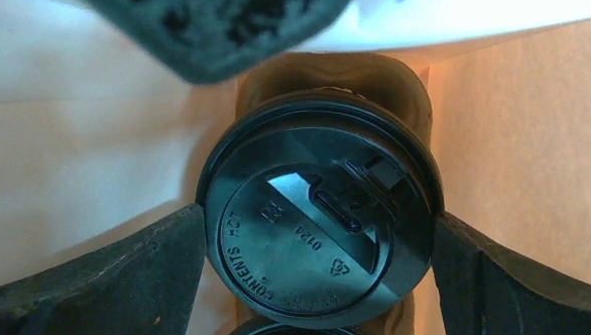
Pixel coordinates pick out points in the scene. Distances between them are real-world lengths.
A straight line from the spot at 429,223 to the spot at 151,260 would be 0.081 meters long.
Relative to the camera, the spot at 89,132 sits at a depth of 0.224 meters.
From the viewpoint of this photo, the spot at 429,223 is 0.134 meters away.
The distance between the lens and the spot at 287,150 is 0.137 meters.
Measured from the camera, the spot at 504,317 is 0.079 meters away.
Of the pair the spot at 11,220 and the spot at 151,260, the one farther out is the spot at 11,220.
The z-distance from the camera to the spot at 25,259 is 0.216 meters.
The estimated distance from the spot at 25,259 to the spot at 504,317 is 0.217 meters.
